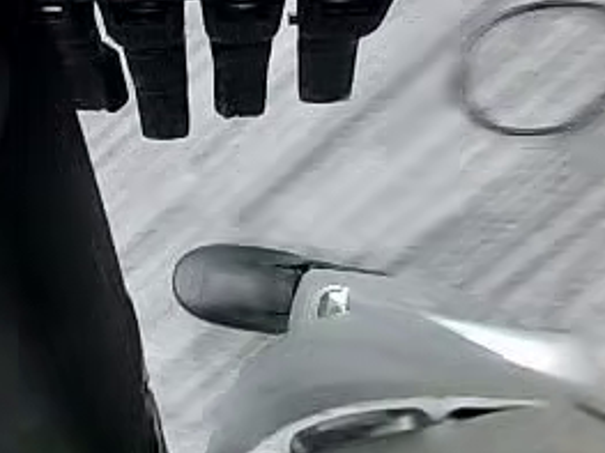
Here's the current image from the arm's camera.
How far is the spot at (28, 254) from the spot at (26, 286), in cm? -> about 0.3 cm
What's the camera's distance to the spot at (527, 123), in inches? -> about 24.6 in
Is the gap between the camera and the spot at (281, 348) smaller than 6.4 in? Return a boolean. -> false
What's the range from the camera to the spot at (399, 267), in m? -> about 0.625 m
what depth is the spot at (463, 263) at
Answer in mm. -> about 623 mm
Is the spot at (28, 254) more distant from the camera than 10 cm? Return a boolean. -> false
